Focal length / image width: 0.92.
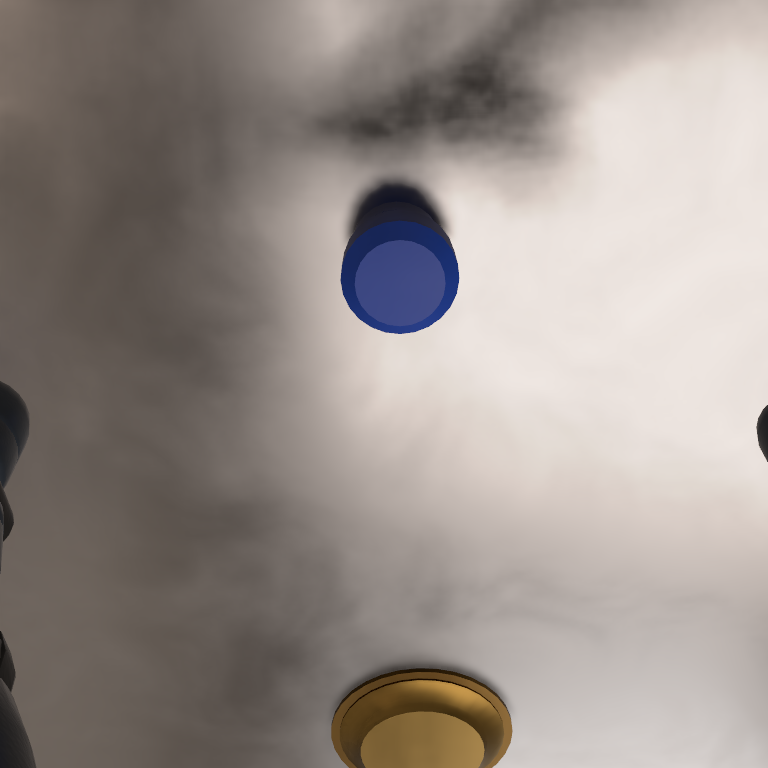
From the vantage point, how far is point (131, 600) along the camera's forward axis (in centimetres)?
29.7

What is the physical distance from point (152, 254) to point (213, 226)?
0.022 meters

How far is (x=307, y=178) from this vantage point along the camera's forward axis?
21.6cm

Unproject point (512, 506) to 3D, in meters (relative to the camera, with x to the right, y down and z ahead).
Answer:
(0.049, 0.047, 0.273)

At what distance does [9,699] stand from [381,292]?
147mm

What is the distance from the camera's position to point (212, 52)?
0.654 ft

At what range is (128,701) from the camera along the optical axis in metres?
0.326

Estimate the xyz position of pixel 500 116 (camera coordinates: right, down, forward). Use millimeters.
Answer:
(34, -78, 207)

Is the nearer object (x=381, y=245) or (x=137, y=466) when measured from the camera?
(x=381, y=245)

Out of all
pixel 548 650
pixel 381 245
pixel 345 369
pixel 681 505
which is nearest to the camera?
pixel 381 245

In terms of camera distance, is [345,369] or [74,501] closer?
[345,369]

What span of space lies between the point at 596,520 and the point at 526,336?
3.34 inches

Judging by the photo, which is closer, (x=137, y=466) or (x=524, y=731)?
(x=137, y=466)

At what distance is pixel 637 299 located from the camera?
0.233 meters

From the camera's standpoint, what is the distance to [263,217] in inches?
8.71

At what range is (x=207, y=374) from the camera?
0.247 meters

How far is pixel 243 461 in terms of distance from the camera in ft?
0.865

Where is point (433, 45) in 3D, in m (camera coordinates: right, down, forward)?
(0.014, -0.094, 0.198)

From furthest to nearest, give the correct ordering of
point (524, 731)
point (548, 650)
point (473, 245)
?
point (524, 731) > point (548, 650) > point (473, 245)

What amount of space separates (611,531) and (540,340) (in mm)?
89

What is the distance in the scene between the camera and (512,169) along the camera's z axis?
0.214 metres

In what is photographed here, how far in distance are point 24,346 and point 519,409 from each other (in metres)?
0.172

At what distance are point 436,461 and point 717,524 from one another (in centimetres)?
11.3
